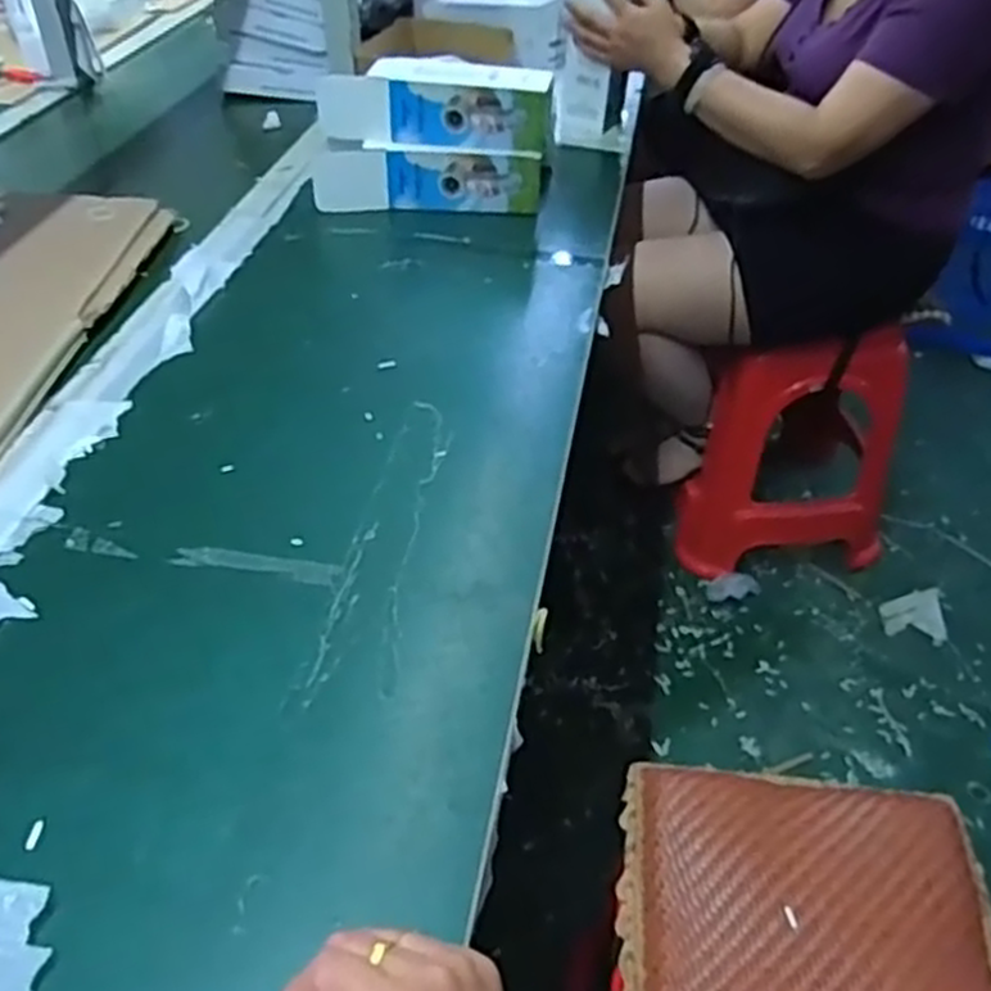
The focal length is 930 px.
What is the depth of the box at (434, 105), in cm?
107.8
